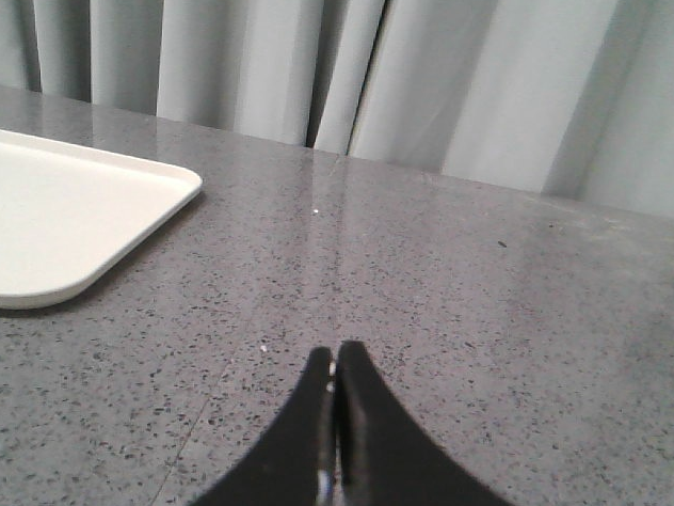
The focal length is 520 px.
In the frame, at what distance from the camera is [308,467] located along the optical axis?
0.07 meters

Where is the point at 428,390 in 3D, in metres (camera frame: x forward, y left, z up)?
(0.261, -0.045, -0.067)

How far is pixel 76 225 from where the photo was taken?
348 millimetres

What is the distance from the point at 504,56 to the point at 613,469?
0.50m

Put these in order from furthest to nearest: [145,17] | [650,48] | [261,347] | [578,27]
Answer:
[145,17]
[650,48]
[578,27]
[261,347]

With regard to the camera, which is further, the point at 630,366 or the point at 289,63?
the point at 289,63

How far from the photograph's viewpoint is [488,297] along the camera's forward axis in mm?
362

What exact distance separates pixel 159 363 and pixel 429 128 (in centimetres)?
49.3

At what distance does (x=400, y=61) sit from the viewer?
58.7 centimetres

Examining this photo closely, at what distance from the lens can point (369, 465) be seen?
70 millimetres

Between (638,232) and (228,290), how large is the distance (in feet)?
1.49

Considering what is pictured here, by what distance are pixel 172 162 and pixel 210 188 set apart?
7.3 cm

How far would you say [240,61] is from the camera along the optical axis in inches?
25.15

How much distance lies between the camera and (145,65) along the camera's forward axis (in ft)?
2.21

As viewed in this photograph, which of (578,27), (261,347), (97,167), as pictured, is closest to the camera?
(261,347)

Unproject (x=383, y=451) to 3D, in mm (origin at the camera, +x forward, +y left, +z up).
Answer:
(74, -6, -27)

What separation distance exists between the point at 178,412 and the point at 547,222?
42.7cm

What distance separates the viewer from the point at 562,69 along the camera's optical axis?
1.903ft

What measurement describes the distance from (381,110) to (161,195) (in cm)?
29.9

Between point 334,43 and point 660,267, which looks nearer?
point 660,267

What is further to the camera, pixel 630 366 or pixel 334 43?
pixel 334 43

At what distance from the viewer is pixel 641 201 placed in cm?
65.1

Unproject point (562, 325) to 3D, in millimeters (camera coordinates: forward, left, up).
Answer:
(345, -146, -47)
